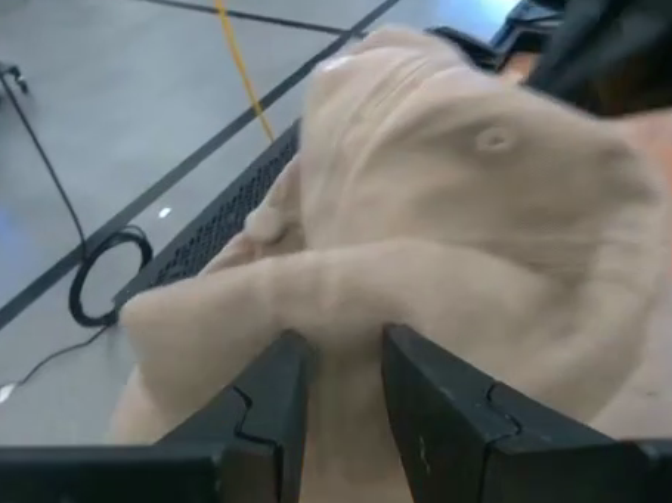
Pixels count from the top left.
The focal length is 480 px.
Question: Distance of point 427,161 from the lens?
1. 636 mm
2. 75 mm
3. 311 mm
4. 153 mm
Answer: 4. 153 mm

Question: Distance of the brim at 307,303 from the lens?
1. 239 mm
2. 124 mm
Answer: 2. 124 mm

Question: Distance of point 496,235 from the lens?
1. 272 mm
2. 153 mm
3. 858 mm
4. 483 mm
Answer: 2. 153 mm

